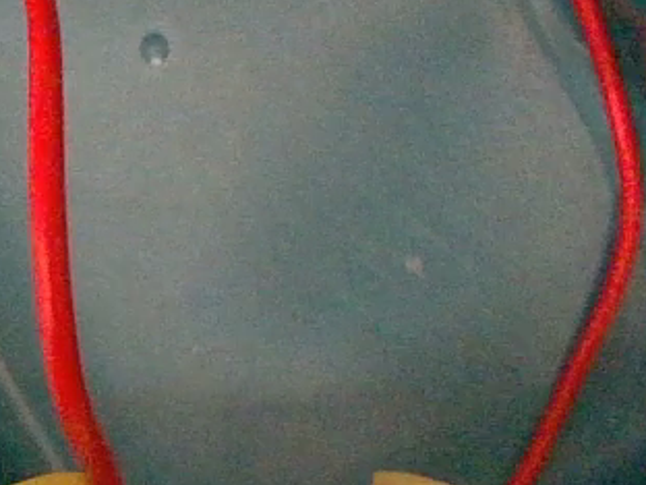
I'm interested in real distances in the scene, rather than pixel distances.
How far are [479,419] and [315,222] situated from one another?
48 millimetres

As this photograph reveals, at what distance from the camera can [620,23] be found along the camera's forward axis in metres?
0.13

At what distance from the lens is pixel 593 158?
148mm

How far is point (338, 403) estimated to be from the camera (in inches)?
6.35

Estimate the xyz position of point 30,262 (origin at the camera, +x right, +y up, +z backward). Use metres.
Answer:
(-0.060, -0.004, -0.161)

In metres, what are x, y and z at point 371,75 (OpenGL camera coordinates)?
(0.009, 0.030, -0.149)

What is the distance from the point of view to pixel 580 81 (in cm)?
14.5

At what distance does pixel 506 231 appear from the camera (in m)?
0.15

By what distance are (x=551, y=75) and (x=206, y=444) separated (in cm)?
9.7

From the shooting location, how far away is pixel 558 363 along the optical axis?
0.15m

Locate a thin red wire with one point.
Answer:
[44, 102]

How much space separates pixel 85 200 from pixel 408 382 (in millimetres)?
72

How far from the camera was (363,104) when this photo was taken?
0.15 m

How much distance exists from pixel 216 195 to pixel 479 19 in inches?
2.25

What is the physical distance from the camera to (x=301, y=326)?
0.16 metres
